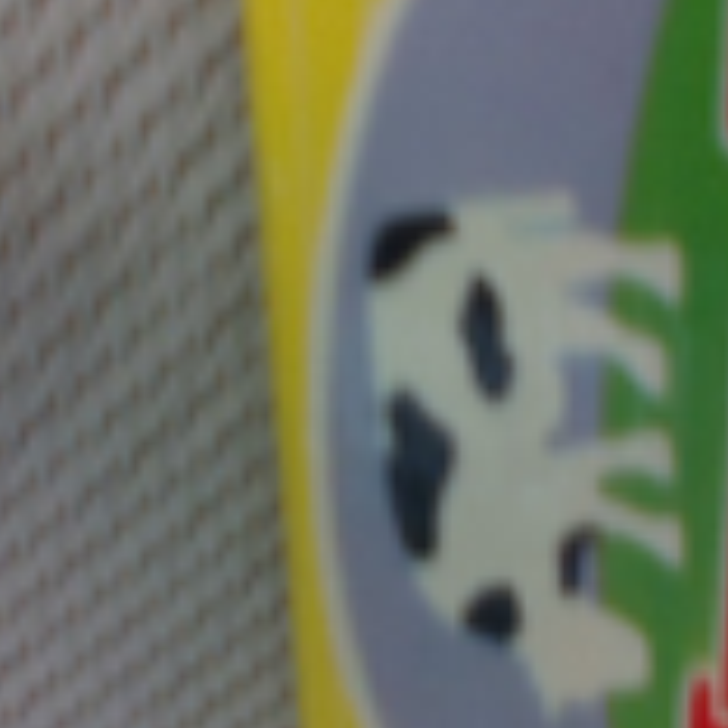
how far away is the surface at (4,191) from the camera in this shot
6.9 cm
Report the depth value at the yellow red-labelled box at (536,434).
6.0 cm
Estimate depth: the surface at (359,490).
6.0 cm
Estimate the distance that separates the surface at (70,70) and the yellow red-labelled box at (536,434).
3.1 cm
